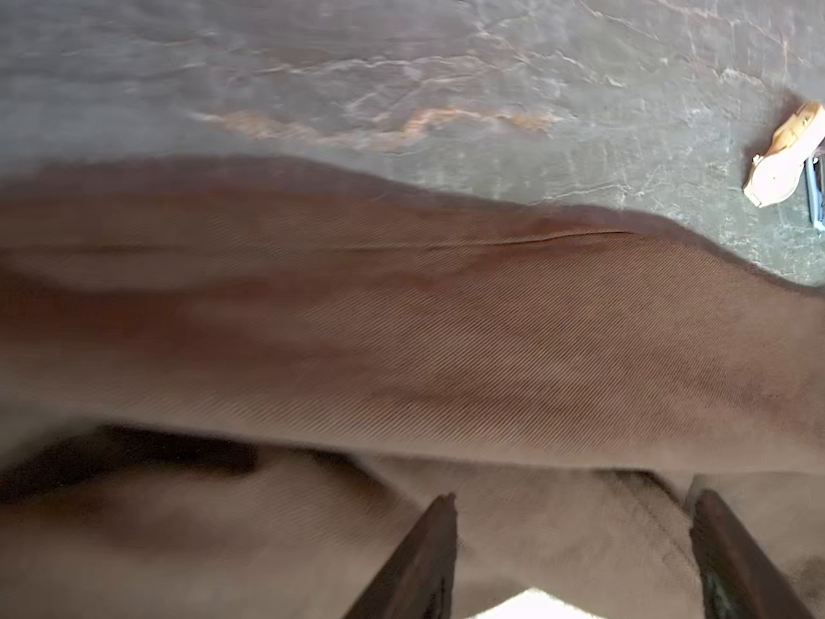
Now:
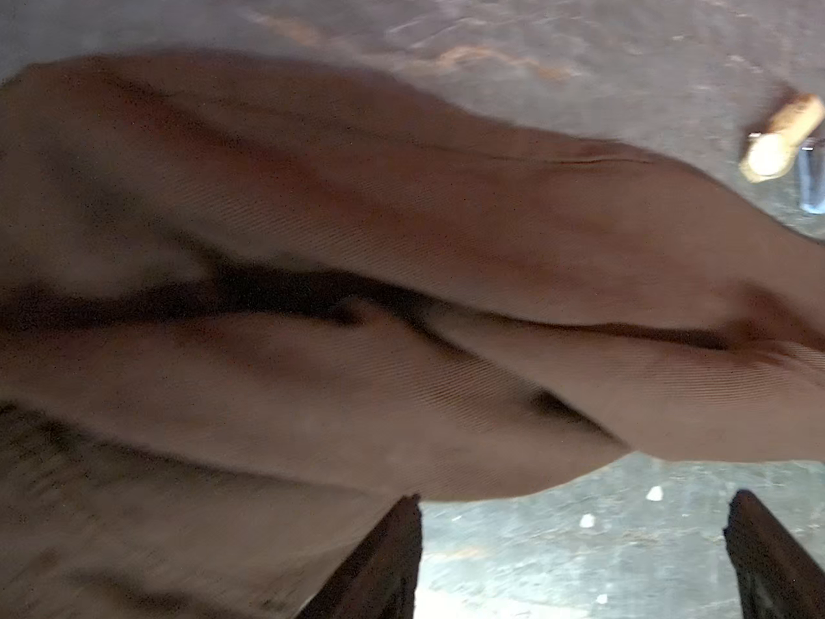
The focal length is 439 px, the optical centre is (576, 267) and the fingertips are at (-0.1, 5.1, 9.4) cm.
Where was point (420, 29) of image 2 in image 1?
[382, 98]
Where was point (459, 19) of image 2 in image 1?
[423, 81]
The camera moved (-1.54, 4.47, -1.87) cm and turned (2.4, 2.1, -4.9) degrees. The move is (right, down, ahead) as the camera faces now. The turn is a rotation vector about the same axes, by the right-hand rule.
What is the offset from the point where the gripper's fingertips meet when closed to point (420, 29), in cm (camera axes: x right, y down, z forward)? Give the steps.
In image 1: (382, 98)
Lens distortion: small, but non-square pixels can throw off triangulation
Depth by eye ≈ 25.2 cm
Right of the camera ≈ -9.0 cm
Down from the camera ≈ -12.8 cm
From the fingertips = (right, down, depth) − fingertips = (-9.0, -12.8, 25.2) − (-0.1, 5.1, 9.4) = (-8.9, -17.9, 15.8) cm
Would closing now pinch that exact spot? no
